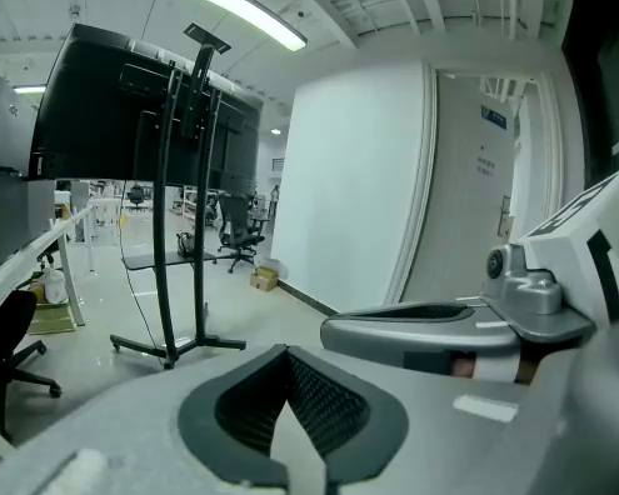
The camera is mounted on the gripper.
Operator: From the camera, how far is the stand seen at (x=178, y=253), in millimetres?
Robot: About 847 millimetres from the camera.
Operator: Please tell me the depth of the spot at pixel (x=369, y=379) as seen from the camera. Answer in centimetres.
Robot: Roughly 6.8 centimetres from the viewpoint.
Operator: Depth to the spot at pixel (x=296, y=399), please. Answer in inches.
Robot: Estimated at 3.5 inches.
